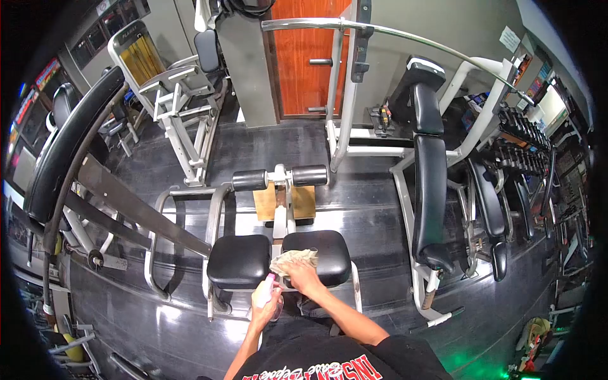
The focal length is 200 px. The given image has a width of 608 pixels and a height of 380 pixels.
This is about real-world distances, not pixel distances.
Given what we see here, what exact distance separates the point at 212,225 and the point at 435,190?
5.101ft

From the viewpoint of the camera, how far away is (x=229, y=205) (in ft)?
5.039

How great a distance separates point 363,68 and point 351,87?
0.635 feet

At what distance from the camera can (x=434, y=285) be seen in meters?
1.005

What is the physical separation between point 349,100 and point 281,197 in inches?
26.35

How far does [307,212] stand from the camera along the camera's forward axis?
1403 millimetres

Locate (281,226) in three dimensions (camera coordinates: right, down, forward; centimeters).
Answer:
(-10.8, 15.4, 92.7)

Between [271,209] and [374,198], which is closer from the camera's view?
[271,209]

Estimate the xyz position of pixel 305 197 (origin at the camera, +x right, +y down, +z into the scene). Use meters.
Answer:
(0.014, 0.020, 1.366)

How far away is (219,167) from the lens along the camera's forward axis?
1.721 m

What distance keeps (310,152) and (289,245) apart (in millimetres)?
1183

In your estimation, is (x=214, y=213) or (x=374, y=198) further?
(x=374, y=198)

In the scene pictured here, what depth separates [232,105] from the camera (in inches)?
79.15

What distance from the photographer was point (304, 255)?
2.094 feet

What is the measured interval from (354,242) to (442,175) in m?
0.817

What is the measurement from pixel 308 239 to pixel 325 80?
1358 millimetres

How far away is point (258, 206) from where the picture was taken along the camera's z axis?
138.5 centimetres

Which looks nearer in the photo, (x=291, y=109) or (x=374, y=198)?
(x=374, y=198)

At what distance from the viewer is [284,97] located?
5.352 feet

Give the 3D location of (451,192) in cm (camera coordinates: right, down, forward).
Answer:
(145.9, -2.0, 152.0)

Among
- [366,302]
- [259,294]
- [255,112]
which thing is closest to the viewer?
[259,294]

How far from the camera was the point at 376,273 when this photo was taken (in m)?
1.304

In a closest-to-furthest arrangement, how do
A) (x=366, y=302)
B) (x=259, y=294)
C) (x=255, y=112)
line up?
(x=259, y=294) → (x=366, y=302) → (x=255, y=112)
